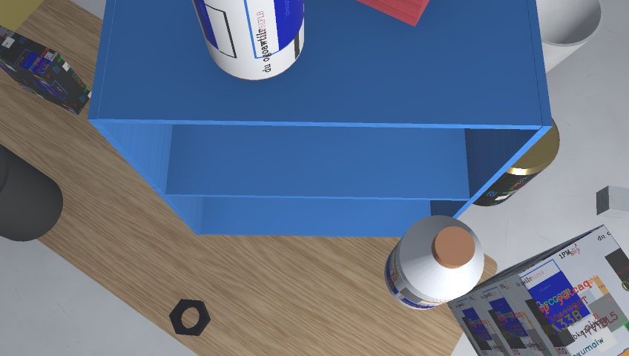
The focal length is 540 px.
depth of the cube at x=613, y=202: 54.2 centimeters.
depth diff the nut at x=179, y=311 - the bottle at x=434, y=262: 9.5 centimeters.
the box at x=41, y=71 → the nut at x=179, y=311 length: 26.2 centimeters.
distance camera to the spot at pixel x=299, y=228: 55.1 centimeters.
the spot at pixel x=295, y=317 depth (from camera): 52.9 centimeters.
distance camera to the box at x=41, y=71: 51.4 centimeters.
